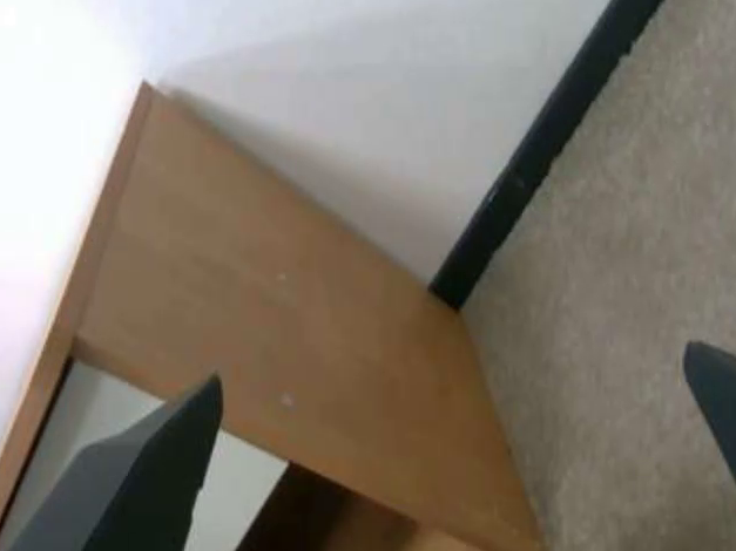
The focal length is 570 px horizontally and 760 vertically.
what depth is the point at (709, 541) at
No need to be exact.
The depth of the point at (709, 541) is 17 inches.
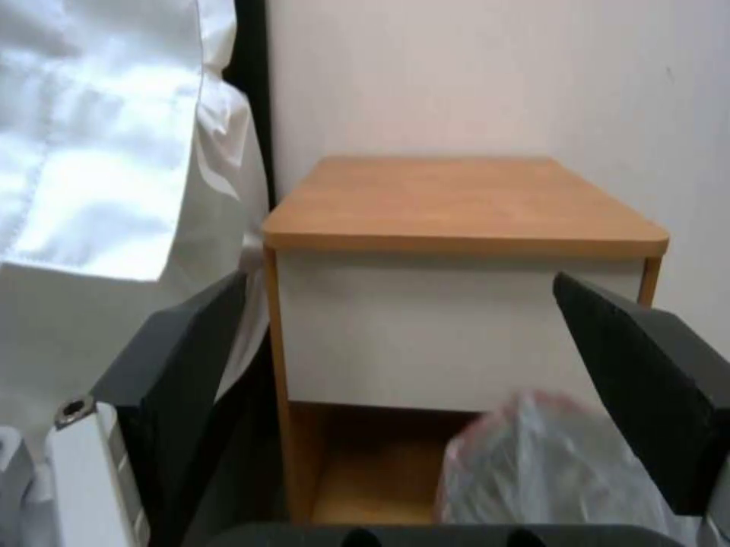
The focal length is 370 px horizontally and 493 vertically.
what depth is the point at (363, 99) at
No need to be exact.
The depth of the point at (363, 99) is 26 inches.
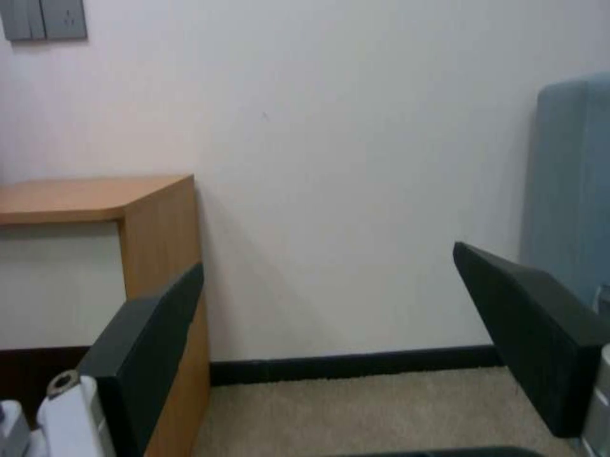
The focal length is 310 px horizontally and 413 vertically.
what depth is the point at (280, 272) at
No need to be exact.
The depth of the point at (280, 272) is 32 inches.
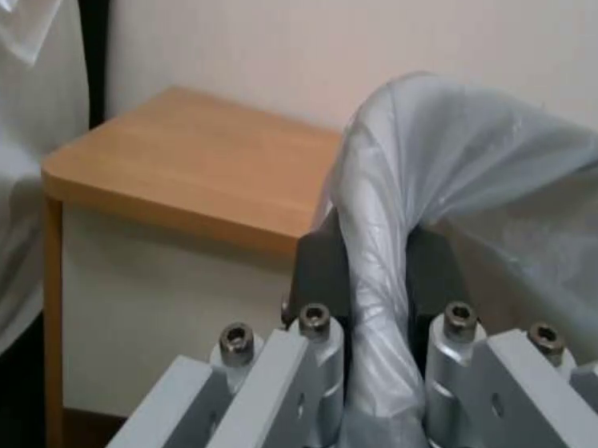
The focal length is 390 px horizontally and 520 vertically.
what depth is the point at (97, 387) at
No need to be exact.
The depth of the point at (97, 387) is 13 inches.
